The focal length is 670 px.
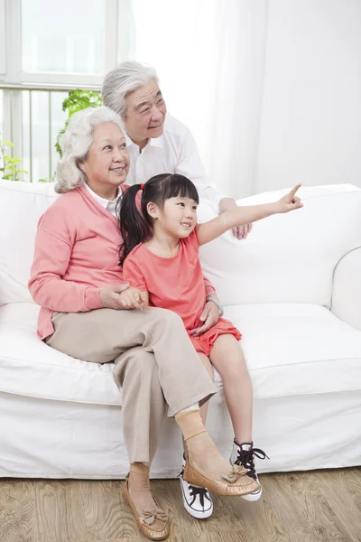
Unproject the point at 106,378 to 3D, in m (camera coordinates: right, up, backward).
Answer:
(-0.20, -0.29, -1.83)

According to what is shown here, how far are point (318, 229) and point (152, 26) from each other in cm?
190

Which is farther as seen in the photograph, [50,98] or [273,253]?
[50,98]

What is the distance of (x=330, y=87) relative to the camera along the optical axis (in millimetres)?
3889

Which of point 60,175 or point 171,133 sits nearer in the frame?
point 60,175

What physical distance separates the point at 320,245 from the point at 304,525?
1.04m

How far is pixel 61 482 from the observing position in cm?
194

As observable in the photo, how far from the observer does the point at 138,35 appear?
3783mm

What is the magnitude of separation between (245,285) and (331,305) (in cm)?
34

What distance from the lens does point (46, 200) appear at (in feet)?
7.66

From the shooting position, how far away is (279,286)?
2434 millimetres

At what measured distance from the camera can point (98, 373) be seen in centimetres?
184

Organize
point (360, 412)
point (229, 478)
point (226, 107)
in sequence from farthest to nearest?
point (226, 107) > point (360, 412) > point (229, 478)

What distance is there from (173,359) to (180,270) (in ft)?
1.18

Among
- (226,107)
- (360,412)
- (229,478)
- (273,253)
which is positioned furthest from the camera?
(226,107)

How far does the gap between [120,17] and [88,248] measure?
2.66 meters

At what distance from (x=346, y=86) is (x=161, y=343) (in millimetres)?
2682

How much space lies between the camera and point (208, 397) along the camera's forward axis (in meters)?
1.76

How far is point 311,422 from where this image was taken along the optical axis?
2.02 metres

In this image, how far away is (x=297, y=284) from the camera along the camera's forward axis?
8.02ft

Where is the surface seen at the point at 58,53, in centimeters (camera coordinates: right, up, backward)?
(-79, 139, -429)

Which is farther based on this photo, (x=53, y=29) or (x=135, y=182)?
(x=53, y=29)

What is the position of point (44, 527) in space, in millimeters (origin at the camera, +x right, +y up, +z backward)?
(-352, -663, -1729)
